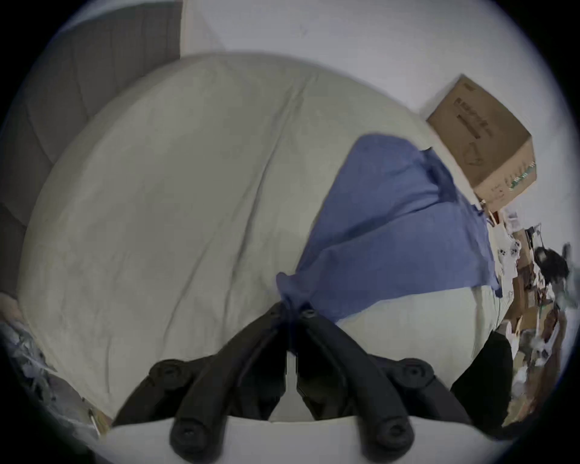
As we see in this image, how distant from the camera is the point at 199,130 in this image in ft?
0.613

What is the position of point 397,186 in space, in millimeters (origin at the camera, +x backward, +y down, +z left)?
(-221, -70, -161)

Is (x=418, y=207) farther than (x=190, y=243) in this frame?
Yes

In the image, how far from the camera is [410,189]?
228mm

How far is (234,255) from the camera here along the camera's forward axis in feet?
0.471

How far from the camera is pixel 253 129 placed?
8.14 inches

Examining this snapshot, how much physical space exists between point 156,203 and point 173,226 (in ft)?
0.123

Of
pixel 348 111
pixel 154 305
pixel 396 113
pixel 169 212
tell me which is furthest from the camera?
pixel 396 113

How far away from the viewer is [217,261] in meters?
0.138

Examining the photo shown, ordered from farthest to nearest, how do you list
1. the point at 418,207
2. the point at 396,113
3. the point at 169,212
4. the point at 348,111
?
the point at 396,113 → the point at 348,111 → the point at 418,207 → the point at 169,212

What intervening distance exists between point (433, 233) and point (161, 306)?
13.70 inches

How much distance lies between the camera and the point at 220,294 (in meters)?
0.129

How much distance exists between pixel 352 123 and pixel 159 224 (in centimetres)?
36.4

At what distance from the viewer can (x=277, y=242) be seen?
0.516 ft

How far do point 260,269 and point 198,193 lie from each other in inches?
3.86

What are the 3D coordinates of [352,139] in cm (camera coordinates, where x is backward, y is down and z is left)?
(-25.7, -16.2, -10.8)

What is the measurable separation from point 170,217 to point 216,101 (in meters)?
0.226

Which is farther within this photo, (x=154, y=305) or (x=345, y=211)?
(x=345, y=211)

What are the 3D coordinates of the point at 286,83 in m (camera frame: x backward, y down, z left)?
(-0.313, -0.363, 0.008)

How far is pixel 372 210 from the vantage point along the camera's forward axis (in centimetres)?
19.1

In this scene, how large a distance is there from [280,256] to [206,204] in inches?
3.44

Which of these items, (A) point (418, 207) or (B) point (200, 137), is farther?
(A) point (418, 207)

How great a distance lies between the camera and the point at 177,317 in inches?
4.39
